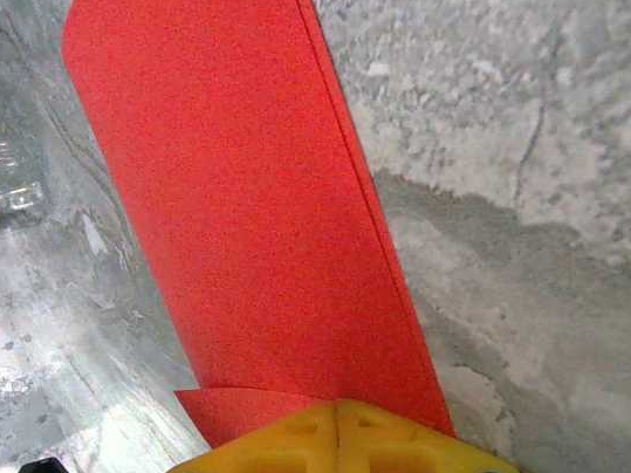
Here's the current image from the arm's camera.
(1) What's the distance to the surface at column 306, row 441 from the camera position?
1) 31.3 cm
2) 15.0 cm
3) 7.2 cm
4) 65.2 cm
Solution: 3)
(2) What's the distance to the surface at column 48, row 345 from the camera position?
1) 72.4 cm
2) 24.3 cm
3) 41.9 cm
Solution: 3)
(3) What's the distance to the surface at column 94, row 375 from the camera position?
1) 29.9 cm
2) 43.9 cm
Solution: 1)
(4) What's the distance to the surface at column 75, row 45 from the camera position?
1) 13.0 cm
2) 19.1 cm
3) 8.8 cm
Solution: 1)
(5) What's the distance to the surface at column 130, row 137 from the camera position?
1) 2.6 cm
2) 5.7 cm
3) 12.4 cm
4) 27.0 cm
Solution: 3)
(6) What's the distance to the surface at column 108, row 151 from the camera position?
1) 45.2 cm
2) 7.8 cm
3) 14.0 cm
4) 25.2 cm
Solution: 3)
